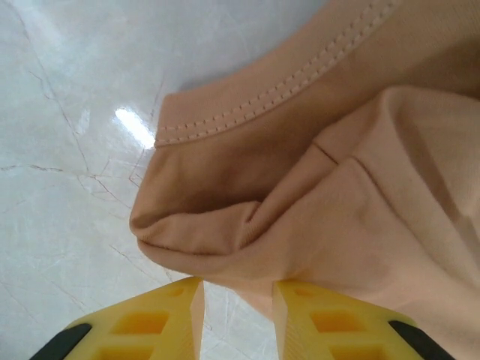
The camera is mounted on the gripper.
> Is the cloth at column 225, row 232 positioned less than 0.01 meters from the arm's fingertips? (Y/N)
N
